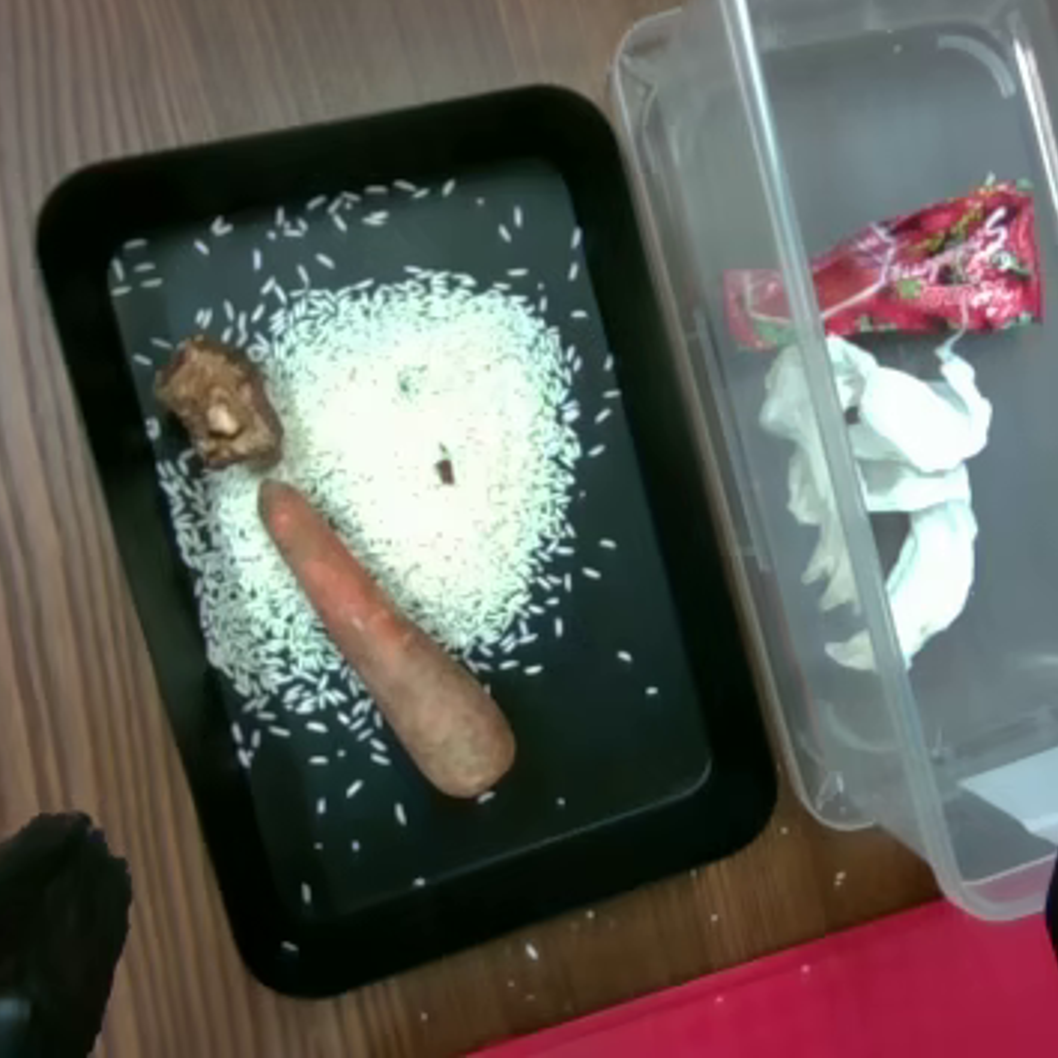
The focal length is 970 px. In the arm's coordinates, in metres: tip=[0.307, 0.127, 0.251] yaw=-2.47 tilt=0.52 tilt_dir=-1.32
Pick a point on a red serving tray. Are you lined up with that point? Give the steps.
Red serving tray: at (933, 984)
Going straight down, the gripper lands at: (422, 629)
Gap right in the image ≈ 0.212 m
Gap up in the image ≈ -0.151 m
Image right, in the arm's axes = (cos(yaw), sin(yaw)) = (cos(-2.47), sin(-2.47)) = (-0.783, -0.622)
Image up, in the arm's axes = (-sin(yaw), cos(yaw)) = (0.622, -0.783)
Move = gap right × image right + gap up × image up = 0.212 × (-0.783, -0.622) + (-0.151) × (0.622, -0.783) = (-0.260, -0.014) m
New position = tip + move = (0.307, 0.127) + (-0.260, -0.014) = (0.047, 0.113) m
Distance to move = √((-0.260)² + (-0.014)²) = 0.260 m
Lined up (within 0.02 m)? 0.260 ≥ 0.02, so no
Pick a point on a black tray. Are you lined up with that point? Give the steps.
Black tray: at (635, 790)
Going straight down, the gripper lands at: (422, 629)
Gap right in the image ≈ 0.083 m
Gap up in the image ≈ -0.065 m
Image right, in the arm's axes = (cos(yaw), sin(yaw)) = (cos(-2.47), sin(-2.47)) = (-0.783, -0.622)
Image up, in the arm's axes = (-sin(yaw), cos(yaw)) = (0.622, -0.783)
Move = gap right × image right + gap up × image up = 0.083 × (-0.783, -0.622) + (-0.065) × (0.622, -0.783) = (-0.105, -0.001) m
New position = tip + move = (0.307, 0.127) + (-0.105, -0.001) = (0.202, 0.126) m
Distance to move = √((-0.105)² + (-0.001)²) = 0.105 m
Lined up (within 0.02 m)? 0.105 ≥ 0.02, so no
